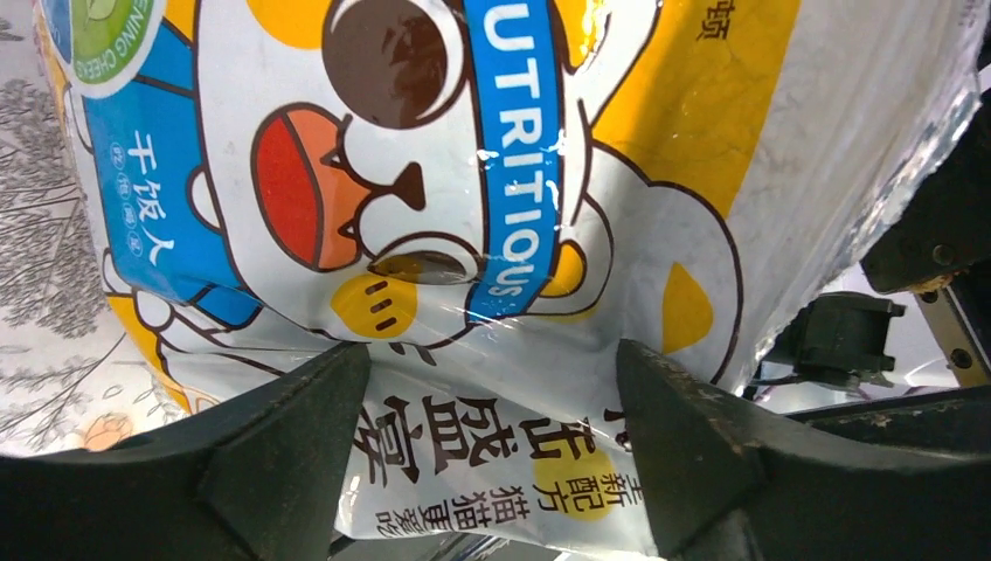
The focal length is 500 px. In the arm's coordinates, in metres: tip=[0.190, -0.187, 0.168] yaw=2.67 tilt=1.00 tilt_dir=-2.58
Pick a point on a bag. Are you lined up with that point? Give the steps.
Bag: at (483, 186)
Going straight down, the gripper lands at: (490, 349)
Error right in the image: about -0.031 m
Error up in the image: about 0.041 m
Image right, in the arm's axes = (cos(yaw), sin(yaw)) = (cos(2.67), sin(2.67)) = (-0.891, 0.454)
Image up, in the arm's axes = (-sin(yaw), cos(yaw)) = (-0.454, -0.891)
Move = error right * image right + error up * image up = -0.031 * (-0.891, 0.454) + 0.041 * (-0.454, -0.891) = (0.009, -0.051) m
New position = tip + move = (0.190, -0.187) + (0.009, -0.051) = (0.199, -0.238) m
Distance to move = sqrt(0.009^2 + (-0.051)^2) = 0.052 m
Lined up (within 0.02 m)? 0.052 >= 0.02, so no
